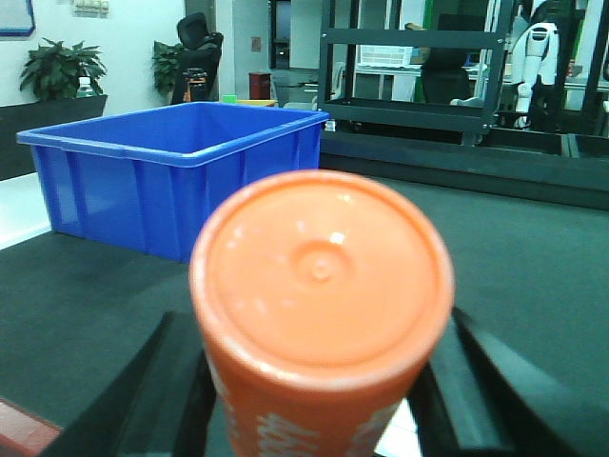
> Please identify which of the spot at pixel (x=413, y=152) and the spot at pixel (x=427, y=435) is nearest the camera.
the spot at pixel (x=427, y=435)
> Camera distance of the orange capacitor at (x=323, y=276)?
8.2 centimetres
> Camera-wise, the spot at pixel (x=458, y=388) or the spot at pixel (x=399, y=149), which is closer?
the spot at pixel (x=458, y=388)
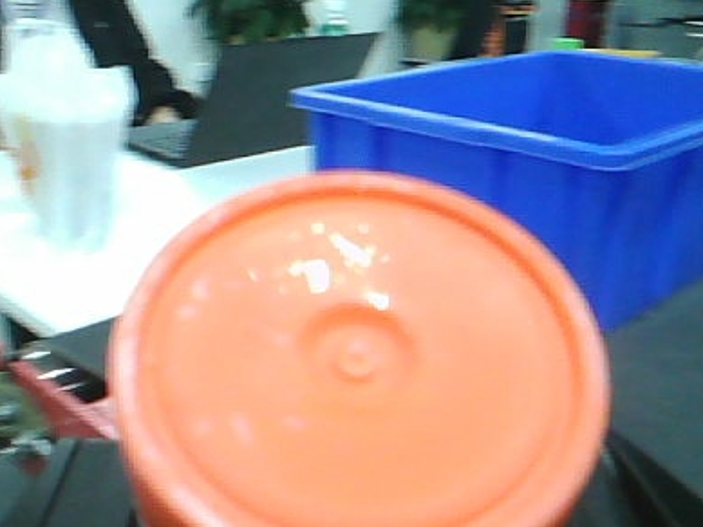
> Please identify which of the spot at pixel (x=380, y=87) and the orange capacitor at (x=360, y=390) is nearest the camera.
the orange capacitor at (x=360, y=390)
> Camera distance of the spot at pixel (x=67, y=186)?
112.8 centimetres
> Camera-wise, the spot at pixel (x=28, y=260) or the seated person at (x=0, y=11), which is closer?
the spot at pixel (x=28, y=260)
